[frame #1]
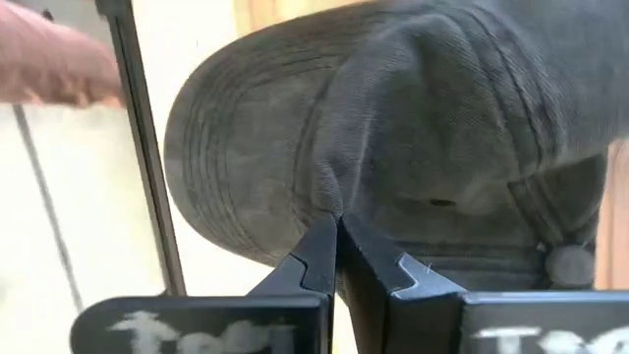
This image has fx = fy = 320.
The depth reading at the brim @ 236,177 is 15.0 centimetres.
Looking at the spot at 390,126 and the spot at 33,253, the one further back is the spot at 33,253.
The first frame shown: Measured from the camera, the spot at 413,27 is 12.0 centimetres away.
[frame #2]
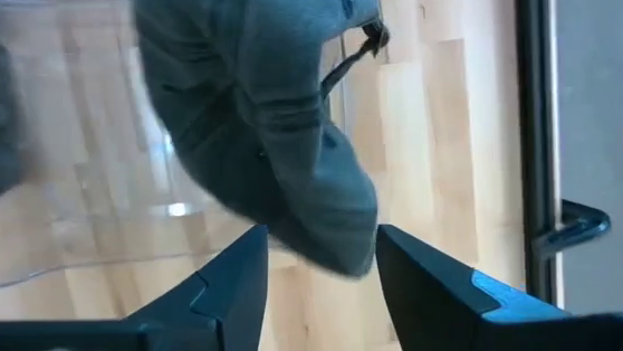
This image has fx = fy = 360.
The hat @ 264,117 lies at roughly 12.9 centimetres from the camera.
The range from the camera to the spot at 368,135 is 34.7 centimetres.
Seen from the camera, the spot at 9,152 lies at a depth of 28.9 centimetres.
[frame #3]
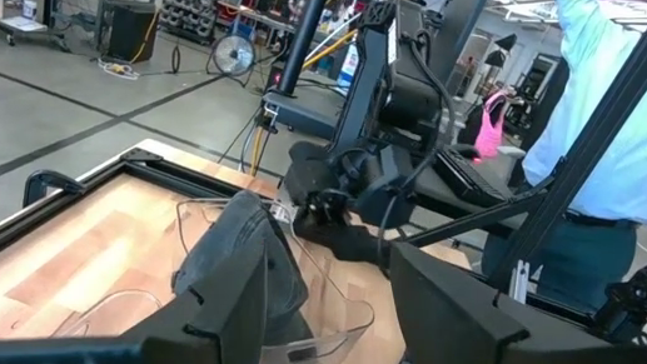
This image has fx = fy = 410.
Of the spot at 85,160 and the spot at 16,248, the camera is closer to the spot at 16,248.
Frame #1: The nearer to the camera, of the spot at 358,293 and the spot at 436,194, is the spot at 358,293.
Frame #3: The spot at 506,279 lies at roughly 75.1 centimetres from the camera.
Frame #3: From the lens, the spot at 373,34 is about 64.0 centimetres away.
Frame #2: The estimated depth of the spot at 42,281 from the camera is 31.1 centimetres.
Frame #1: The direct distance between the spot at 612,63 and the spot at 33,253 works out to 243.3 centimetres.
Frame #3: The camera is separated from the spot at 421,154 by 46.9 centimetres.
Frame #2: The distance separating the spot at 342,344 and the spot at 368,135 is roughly 21.3 centimetres.
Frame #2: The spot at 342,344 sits 36.9 centimetres from the camera.
